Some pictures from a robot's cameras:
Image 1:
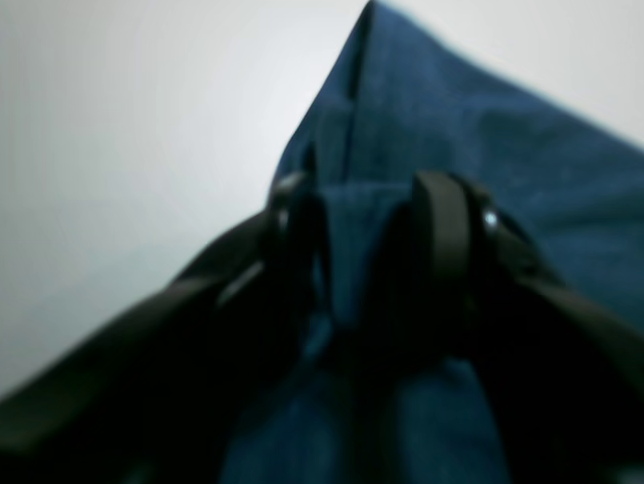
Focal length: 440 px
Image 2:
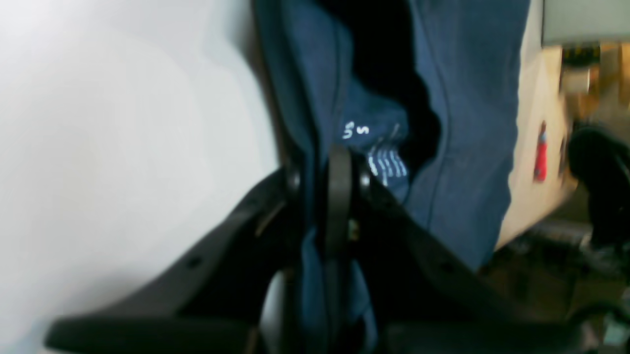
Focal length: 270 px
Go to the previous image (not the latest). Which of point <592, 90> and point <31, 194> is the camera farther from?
Point <592, 90>.
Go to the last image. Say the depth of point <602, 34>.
Around 15.8 inches.
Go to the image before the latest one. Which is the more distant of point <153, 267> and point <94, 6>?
Point <94, 6>.
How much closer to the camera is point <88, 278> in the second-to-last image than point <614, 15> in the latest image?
9.8 inches.
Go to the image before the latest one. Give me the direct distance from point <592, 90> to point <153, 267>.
Around 8.0 inches.
